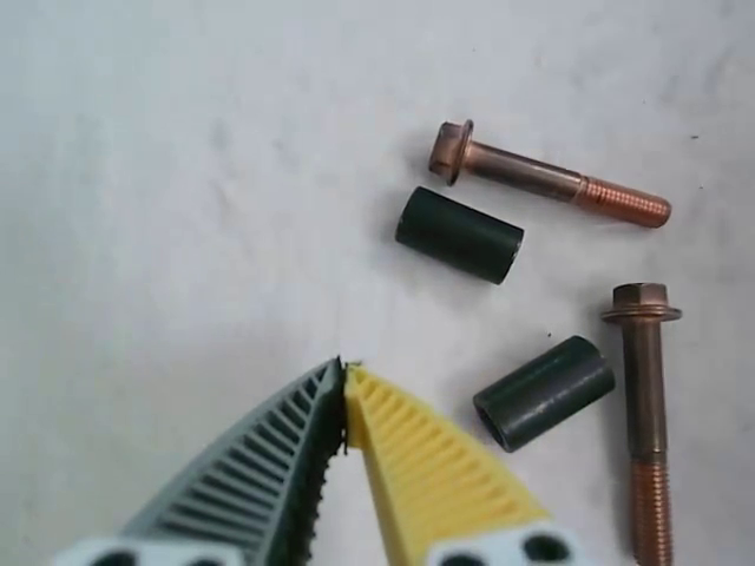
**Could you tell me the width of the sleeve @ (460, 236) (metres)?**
That'd be about 0.017 metres.

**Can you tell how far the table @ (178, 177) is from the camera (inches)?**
It's about 7.0 inches away.

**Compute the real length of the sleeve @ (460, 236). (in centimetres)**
around 3.5 centimetres

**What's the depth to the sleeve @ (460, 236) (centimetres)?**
The camera is 15.3 centimetres from the sleeve @ (460, 236).

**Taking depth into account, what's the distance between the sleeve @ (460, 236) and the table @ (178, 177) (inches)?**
It's about 3.8 inches.

